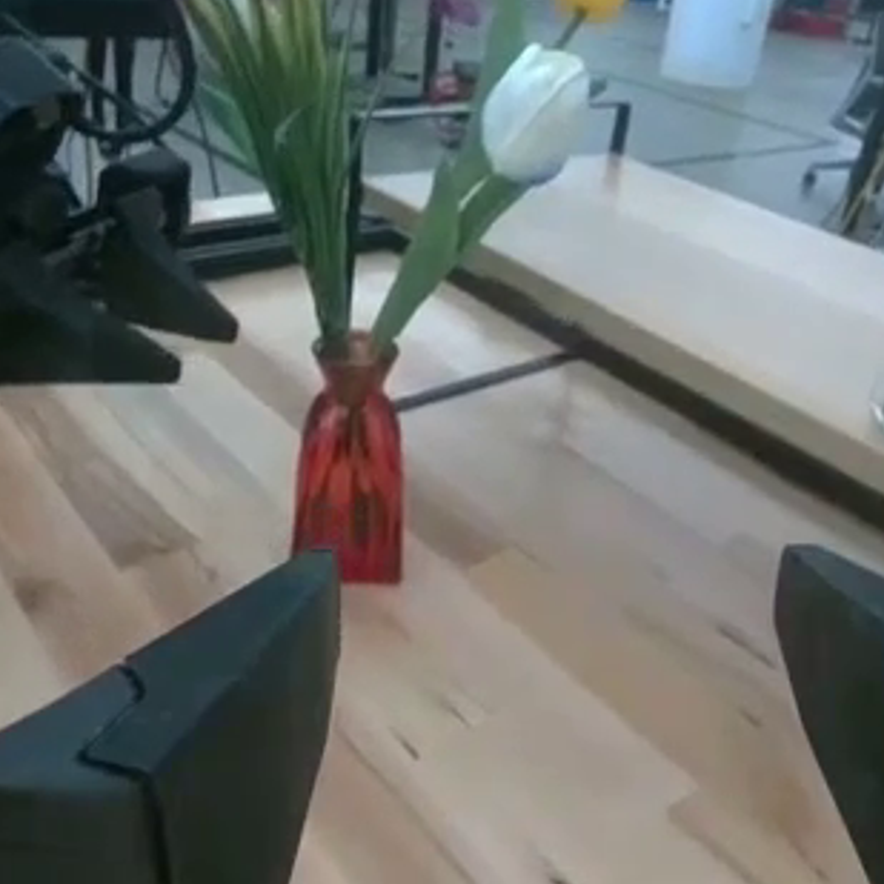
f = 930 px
### Tell me if the small red vase @ (350,464) is wider than 1 inch.
Yep.

### Figure out the length of the small red vase @ (350,464). In inches, please.
Around 4.5 inches.

### How far off is the small red vase @ (350,464) from whoever took this picture in inches?
Around 15.9 inches.

